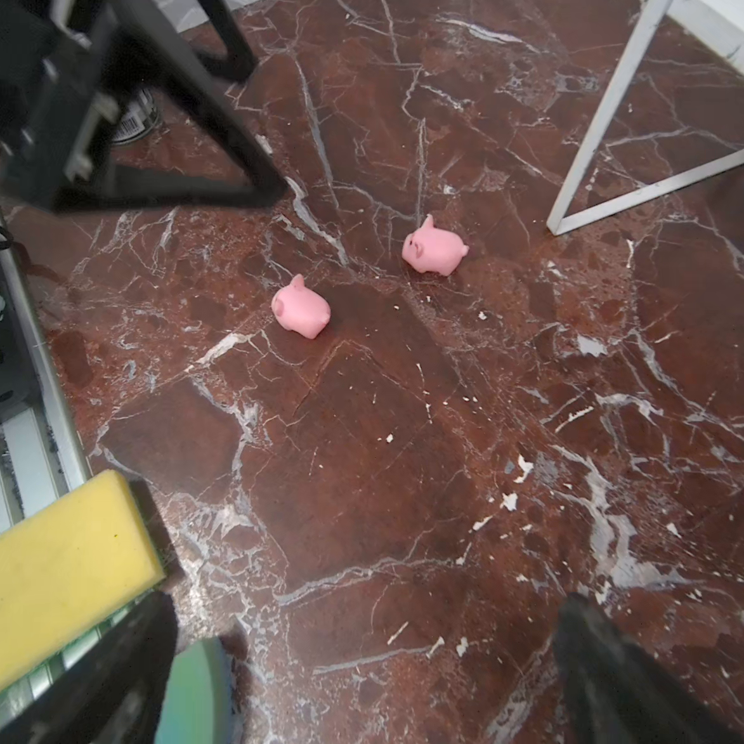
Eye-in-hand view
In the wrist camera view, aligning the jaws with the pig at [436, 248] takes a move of 62 millimetres to the right and 16 millimetres up.
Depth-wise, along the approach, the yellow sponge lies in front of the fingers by 104 millimetres.
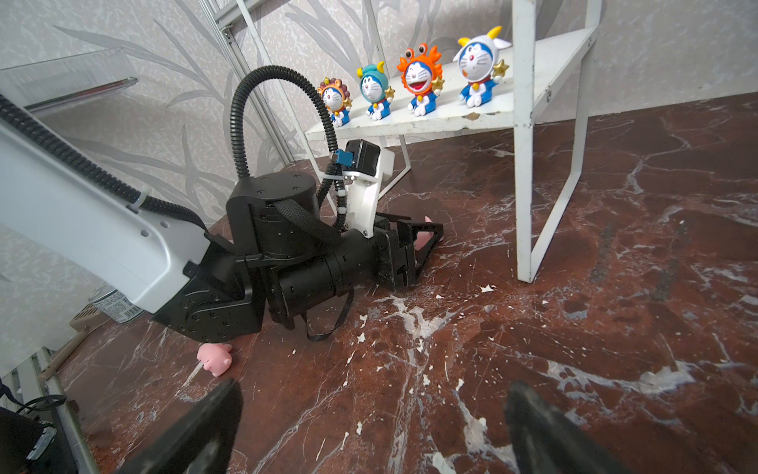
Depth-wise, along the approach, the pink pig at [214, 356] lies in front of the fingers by 162 millimetres.
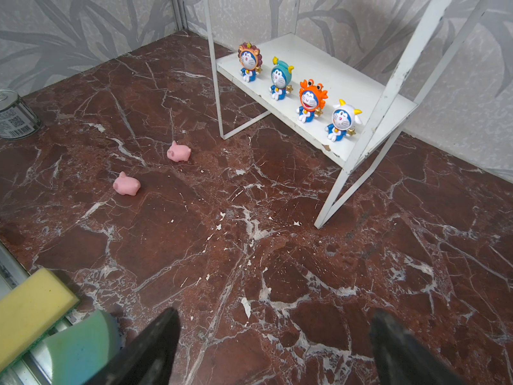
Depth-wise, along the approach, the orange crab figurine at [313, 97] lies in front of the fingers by 238 millimetres.
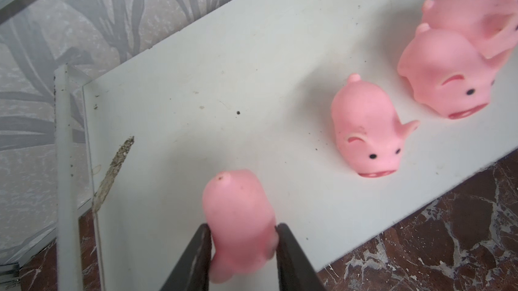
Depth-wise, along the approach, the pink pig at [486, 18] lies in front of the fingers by 55 millimetres.
